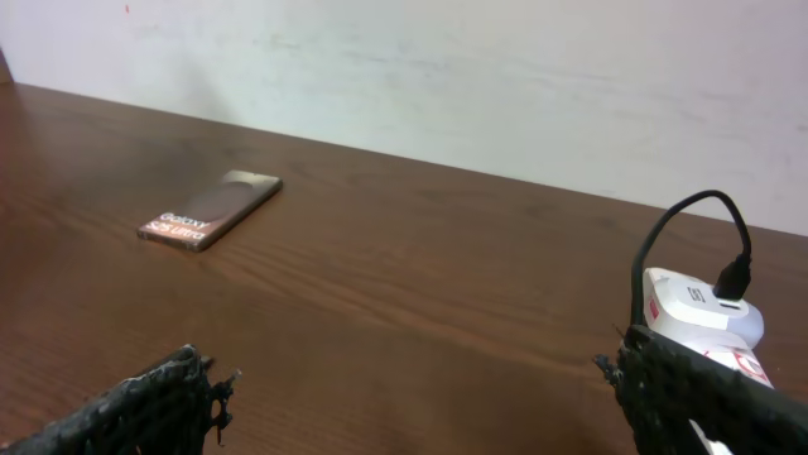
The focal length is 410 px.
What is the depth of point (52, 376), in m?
0.272
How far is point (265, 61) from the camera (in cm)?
63.8
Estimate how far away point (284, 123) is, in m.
0.680
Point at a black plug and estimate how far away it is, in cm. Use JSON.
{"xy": [736, 273], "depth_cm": 29.1}
